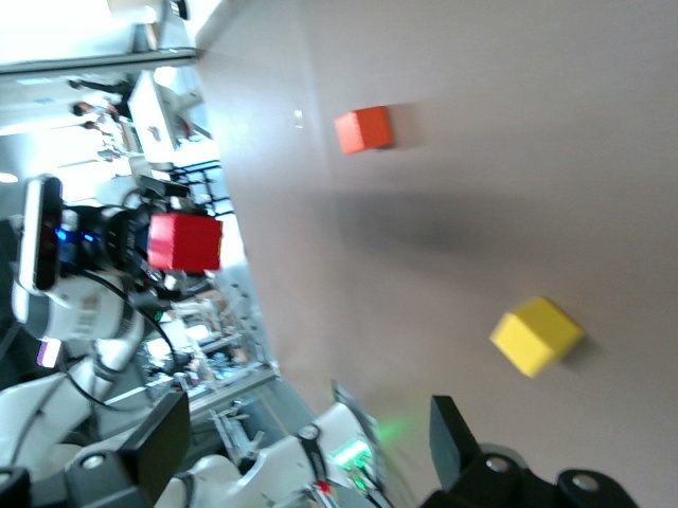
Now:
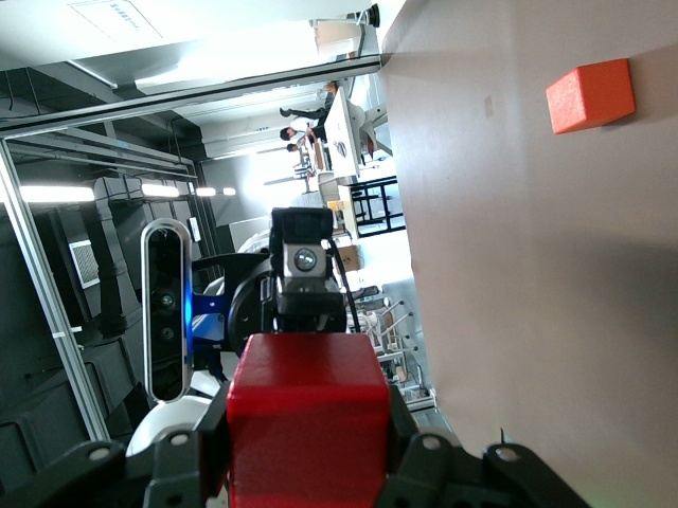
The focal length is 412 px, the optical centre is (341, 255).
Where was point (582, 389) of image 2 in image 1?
[382, 335]
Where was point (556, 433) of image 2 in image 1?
[370, 371]
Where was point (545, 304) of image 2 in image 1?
[352, 276]
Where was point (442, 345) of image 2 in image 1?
[278, 320]
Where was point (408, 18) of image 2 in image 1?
[220, 23]
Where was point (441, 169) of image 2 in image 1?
[263, 166]
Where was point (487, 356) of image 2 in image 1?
[316, 322]
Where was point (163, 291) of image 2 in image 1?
moved
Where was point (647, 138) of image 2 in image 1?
[400, 160]
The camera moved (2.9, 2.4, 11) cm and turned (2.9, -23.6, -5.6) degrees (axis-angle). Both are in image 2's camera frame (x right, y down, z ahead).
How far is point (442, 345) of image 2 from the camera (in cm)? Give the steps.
Same point in image 1: (278, 320)
Lens distortion: small
Corrected for the turn = (278, 320) rotated by (-2.9, 23.6, 5.6) degrees = (443, 345)
Disparity in x = 443 − 442 = 1 px, too small to triangulate
Depth ≈ 119.6 cm
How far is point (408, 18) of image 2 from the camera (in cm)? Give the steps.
Same point in image 1: (220, 23)
Lens distortion: small
Corrected for the turn = (220, 23) rotated by (-2.9, 23.6, 5.6) degrees = (415, 53)
Disparity in y = 53 − 18 = 35 px
Pixels from centre = 53 − 255 = -202 px
Depth = (focal length × move down − pixels from centre × move ahead) ÷ disparity = (412 × 2.4 − (-202) × 11) ÷ 35 = (988.8 − (-2222)) ÷ 35 = 3210.8 ÷ 35 = 91.7 cm
